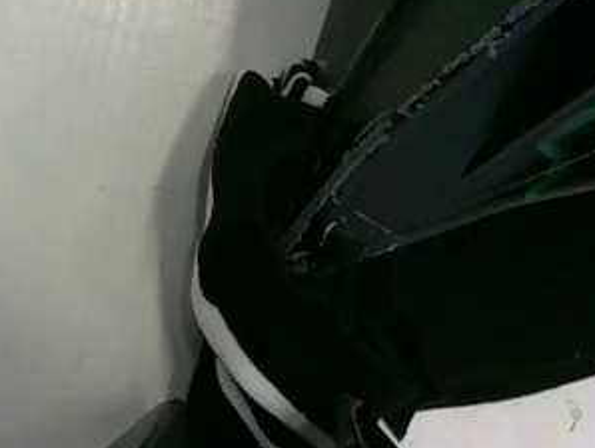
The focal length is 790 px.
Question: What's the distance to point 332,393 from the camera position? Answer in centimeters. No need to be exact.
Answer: 15 cm.

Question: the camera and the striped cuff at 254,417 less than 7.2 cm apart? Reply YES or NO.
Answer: NO.

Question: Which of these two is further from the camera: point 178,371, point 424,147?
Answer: Point 178,371.

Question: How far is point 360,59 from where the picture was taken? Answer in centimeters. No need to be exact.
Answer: 13 cm.

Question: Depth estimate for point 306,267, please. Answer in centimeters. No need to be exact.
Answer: 15 cm.

